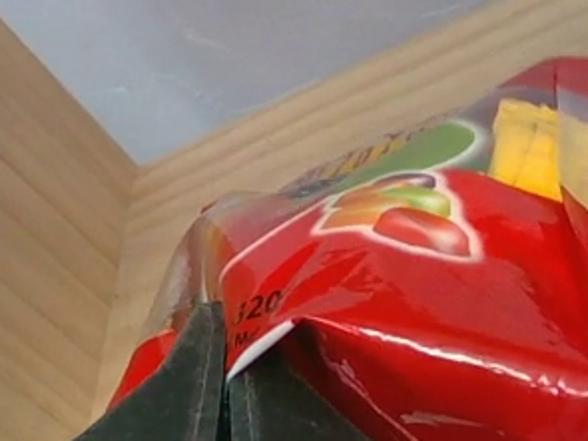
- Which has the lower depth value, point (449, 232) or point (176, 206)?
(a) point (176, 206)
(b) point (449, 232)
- b
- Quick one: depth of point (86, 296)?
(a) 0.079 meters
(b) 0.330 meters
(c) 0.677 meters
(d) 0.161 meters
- b
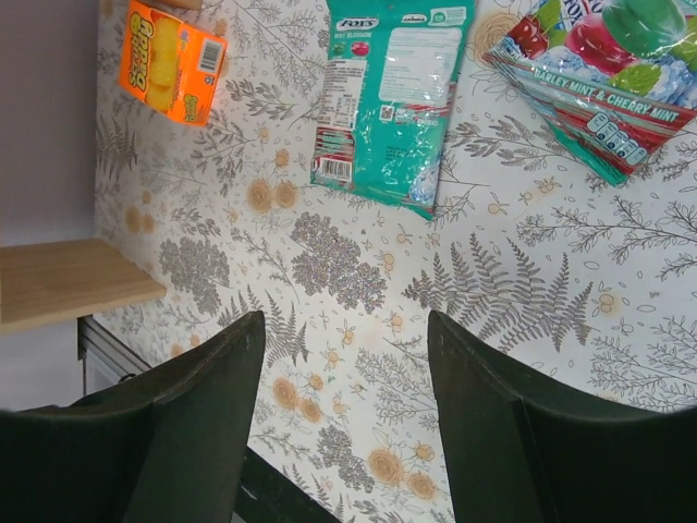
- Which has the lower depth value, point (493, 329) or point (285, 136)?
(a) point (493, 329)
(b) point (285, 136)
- a
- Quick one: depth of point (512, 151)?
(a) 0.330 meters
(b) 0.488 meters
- a
